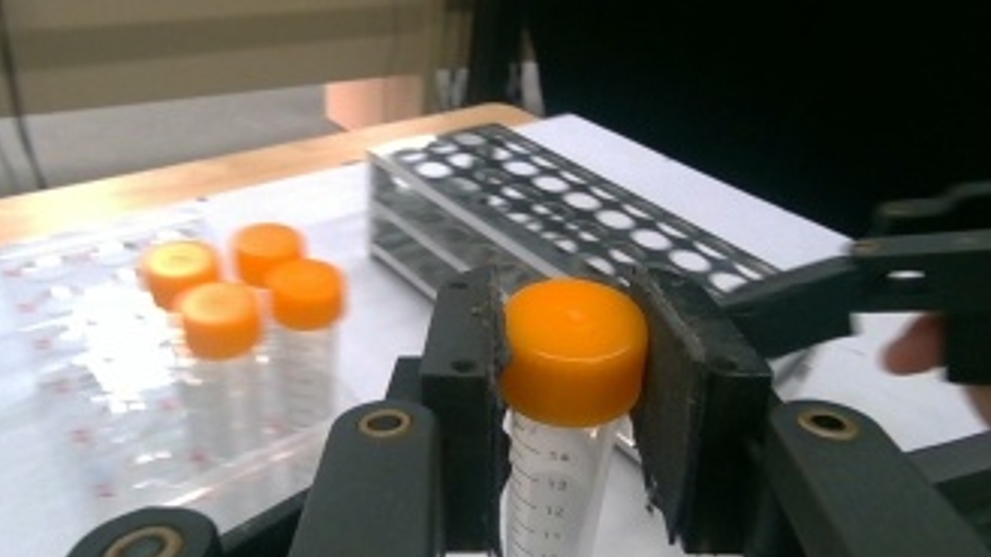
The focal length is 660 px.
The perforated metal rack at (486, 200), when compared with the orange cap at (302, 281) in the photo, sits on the right.
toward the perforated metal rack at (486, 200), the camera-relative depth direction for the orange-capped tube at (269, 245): farther
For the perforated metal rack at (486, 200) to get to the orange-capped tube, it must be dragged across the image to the left.
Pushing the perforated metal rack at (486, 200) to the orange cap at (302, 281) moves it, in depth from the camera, closer
